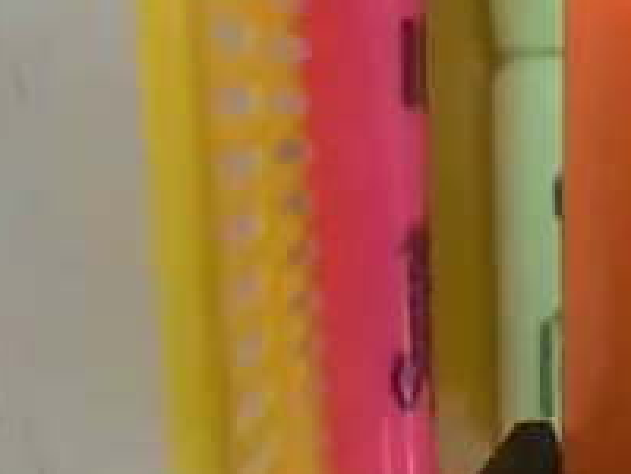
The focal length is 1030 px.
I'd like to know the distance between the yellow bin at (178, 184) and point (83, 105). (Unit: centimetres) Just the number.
6.2
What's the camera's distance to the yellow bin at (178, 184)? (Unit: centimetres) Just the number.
10.7
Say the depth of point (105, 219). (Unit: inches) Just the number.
6.5
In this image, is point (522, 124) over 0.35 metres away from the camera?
Nope.
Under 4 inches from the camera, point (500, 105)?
Nope.
